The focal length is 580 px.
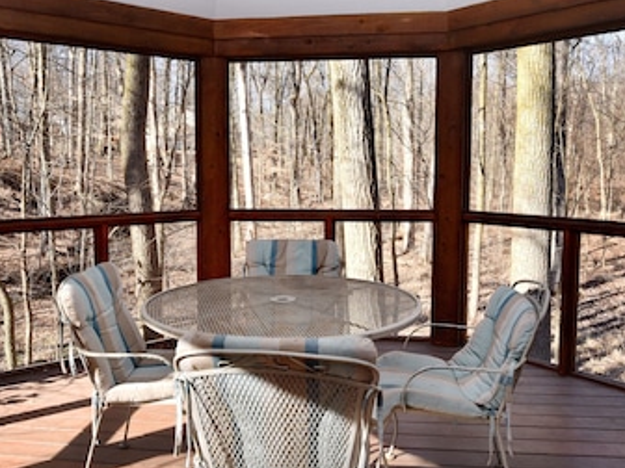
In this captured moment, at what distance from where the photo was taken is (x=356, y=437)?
1813 mm

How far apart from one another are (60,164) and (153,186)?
75 cm

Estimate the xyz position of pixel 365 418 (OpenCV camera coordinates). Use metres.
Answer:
(0.16, 0.55, 1.80)

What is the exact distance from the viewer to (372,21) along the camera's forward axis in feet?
14.6

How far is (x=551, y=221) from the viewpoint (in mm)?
4150

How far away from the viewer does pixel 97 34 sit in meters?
3.96

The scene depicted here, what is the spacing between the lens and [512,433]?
10.9ft

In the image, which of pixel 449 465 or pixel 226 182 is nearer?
pixel 449 465

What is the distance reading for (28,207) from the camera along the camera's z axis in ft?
14.1

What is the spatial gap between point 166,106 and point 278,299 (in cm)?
248

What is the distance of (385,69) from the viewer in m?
4.91

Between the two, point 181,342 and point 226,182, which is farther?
point 226,182

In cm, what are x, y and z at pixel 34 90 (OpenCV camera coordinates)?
(-213, -110, 426)

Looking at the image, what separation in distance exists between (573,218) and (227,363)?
3143 mm

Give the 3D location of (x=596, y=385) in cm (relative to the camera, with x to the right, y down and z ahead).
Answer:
(189, 101, 409)

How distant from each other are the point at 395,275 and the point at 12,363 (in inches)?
127

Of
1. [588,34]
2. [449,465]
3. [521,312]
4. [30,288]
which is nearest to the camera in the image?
[521,312]

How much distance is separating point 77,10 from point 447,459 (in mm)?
3601

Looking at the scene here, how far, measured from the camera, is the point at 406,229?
5026mm

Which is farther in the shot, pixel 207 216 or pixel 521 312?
pixel 207 216

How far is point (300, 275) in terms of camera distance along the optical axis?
356cm

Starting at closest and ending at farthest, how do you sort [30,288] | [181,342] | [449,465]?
[181,342], [449,465], [30,288]

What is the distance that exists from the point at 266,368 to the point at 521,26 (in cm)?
335
